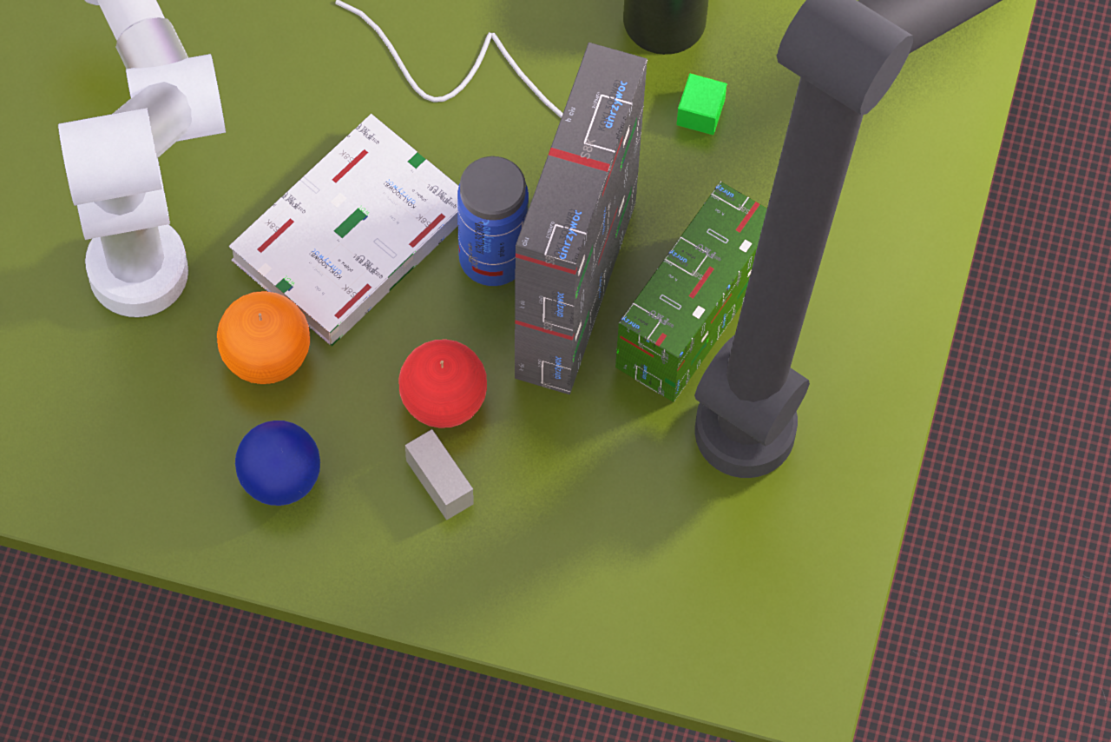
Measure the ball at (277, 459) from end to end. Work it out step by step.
True size ≈ 7.3 cm
Edges: (277, 420), (277, 505)
Size in pixels = 505 - 420 = 85 px
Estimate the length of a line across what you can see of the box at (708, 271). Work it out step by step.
True size ≈ 19.0 cm
Edges: (634, 378), (757, 203)
Size in pixels = √((757 - 634)² + (378 - 203)²) = 214 px
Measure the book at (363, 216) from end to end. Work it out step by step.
True size ≈ 18.7 cm
Edges: (282, 294), (424, 158)
Size in pixels = √((424 - 282)² + (294 - 158)²) = 197 px
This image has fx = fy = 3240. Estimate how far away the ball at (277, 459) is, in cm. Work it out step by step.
Distance = focal length × true size / size in pixels = 3240 × 7.3 / 85 = 278.3 cm
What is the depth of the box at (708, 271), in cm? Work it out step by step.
Distance = focal length × true size / size in pixels = 3240 × 19.0 / 214 = 287.7 cm
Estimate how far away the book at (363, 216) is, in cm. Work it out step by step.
Distance = focal length × true size / size in pixels = 3240 × 18.7 / 197 = 307.6 cm
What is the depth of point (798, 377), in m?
2.792
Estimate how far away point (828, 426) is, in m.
2.903
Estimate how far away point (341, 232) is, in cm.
294.4
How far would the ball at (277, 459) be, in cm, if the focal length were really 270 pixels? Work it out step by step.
Distance = focal length × true size / size in pixels = 270 × 7.3 / 85 = 23.2 cm
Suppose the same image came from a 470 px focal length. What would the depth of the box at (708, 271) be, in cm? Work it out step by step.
Distance = focal length × true size / size in pixels = 470 × 19.0 / 214 = 41.7 cm
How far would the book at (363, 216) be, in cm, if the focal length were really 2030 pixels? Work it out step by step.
Distance = focal length × true size / size in pixels = 2030 × 18.7 / 197 = 192.7 cm
